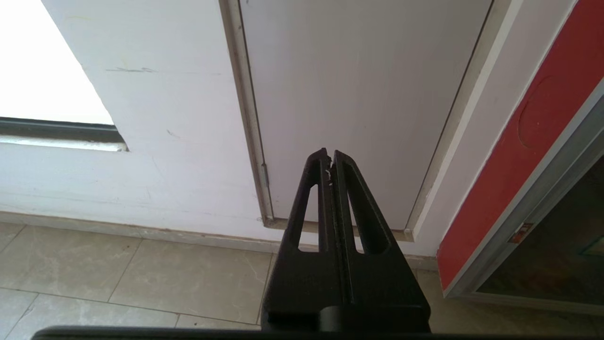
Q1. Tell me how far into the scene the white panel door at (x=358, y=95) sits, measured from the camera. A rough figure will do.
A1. 29 inches or so.

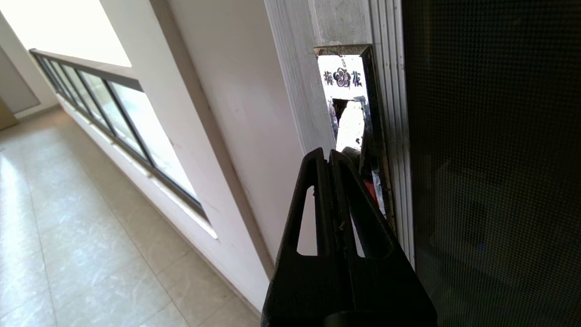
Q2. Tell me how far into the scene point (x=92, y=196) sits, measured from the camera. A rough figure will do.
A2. 123 inches or so.

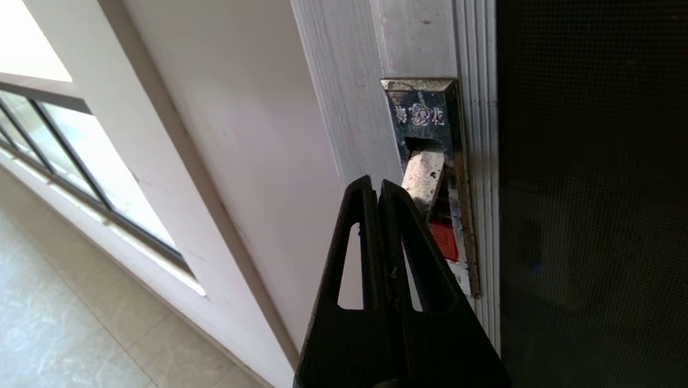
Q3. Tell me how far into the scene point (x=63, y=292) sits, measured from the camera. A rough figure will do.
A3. 94 inches or so.

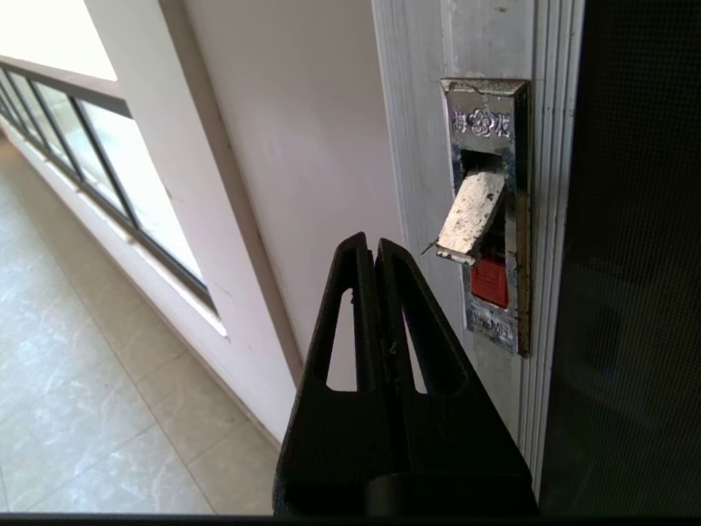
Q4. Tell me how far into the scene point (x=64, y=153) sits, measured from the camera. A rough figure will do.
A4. 109 inches or so.

